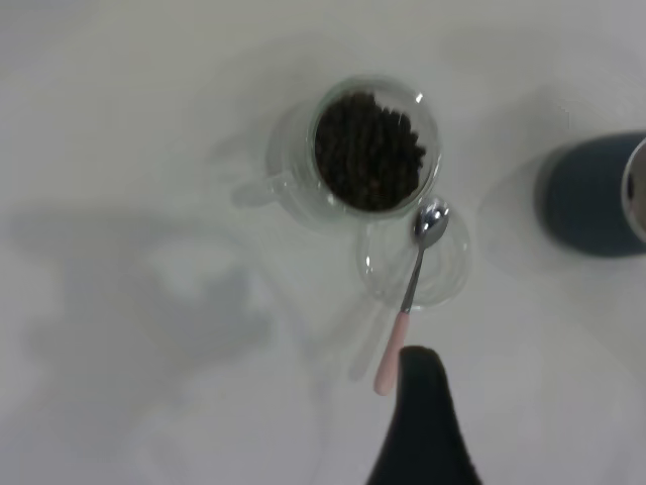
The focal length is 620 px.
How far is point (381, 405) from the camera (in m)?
0.460
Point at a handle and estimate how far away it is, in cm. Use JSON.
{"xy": [387, 374], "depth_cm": 45.9}
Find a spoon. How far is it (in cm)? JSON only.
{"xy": [431, 219], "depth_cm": 46.9}
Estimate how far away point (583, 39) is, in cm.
50.8
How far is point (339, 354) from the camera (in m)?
0.453
